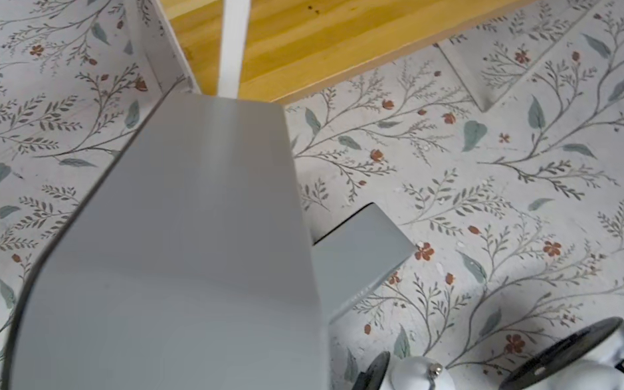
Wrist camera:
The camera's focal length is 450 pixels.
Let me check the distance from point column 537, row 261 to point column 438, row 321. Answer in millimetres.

Approx. 101 millimetres.

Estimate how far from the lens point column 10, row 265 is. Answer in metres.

Approx. 0.350 metres.

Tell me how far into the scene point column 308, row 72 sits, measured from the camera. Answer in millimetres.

Approx. 291 millimetres.

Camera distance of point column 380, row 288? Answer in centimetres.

Approx. 42.4 centimetres.

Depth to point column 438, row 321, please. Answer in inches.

Approx. 16.7 inches.

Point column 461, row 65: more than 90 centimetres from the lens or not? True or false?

False.

